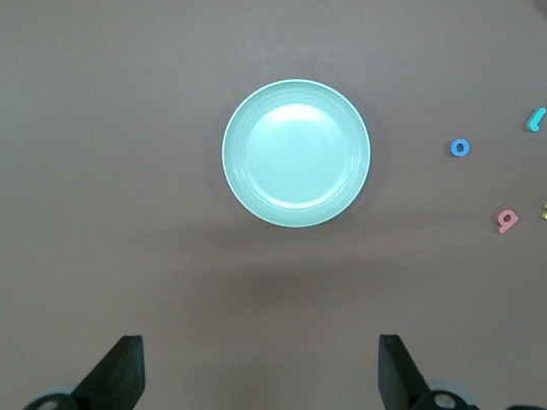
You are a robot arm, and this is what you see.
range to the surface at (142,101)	55.1 centimetres
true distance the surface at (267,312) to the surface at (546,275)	41.5 centimetres
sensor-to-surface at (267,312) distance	59.7 centimetres
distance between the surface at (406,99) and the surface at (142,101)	36.5 centimetres
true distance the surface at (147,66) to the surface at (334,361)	50.7 centimetres
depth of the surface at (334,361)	60.7 centimetres
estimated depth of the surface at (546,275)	57.0 centimetres
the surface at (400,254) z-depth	57.3 centimetres
